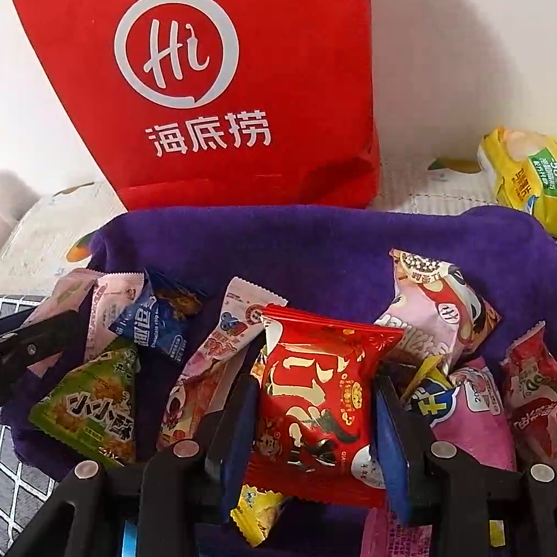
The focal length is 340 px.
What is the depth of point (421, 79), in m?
0.25
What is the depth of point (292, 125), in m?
0.19
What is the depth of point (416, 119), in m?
0.28
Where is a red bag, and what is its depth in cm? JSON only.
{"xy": [219, 61], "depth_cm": 15.2}
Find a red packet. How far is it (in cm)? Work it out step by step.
Pixel: (319, 396)
Opposite edges: (258, 399), (370, 411)
Size in pixels = sqrt((370 - 258)^2 + (411 - 399)^2) = 113 px
Physical size ≈ 3.6 cm
Distance = focal length * physical size / size in pixels = 340 * 3.6 / 113 = 10.8 cm
